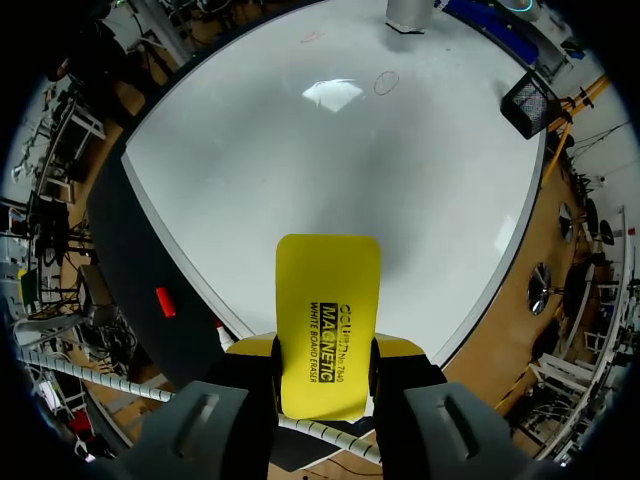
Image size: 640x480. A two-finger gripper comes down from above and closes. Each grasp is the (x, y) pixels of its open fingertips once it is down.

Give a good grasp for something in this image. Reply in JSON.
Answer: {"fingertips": [[158, 276], [178, 327]]}

